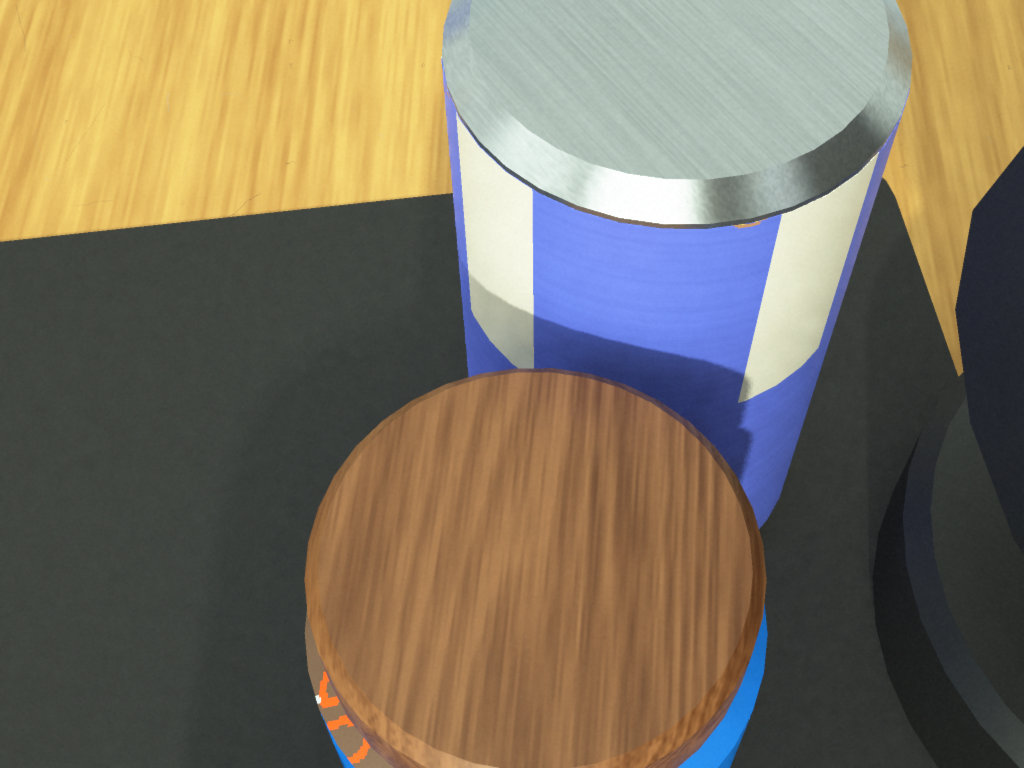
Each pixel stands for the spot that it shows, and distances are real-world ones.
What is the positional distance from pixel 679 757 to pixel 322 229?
0.619 feet

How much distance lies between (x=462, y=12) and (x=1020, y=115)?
0.20m

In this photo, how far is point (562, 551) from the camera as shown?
0.18 m

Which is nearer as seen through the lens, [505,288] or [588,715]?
[588,715]

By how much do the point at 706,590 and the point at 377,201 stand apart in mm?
181

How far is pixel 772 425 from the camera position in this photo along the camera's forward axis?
0.765ft

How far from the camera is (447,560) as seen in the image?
17.7cm

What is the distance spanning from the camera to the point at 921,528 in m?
0.25

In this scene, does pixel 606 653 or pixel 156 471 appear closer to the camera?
pixel 606 653

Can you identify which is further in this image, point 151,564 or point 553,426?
point 151,564

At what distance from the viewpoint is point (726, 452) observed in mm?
232

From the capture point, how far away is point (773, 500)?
27.2 cm

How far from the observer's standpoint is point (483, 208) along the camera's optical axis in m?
0.20

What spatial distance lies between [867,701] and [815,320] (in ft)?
0.30

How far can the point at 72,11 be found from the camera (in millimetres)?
369

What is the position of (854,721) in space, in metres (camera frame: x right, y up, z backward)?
(0.065, -0.064, -0.261)

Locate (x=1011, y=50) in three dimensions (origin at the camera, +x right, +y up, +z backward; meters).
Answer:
(0.129, 0.086, -0.354)
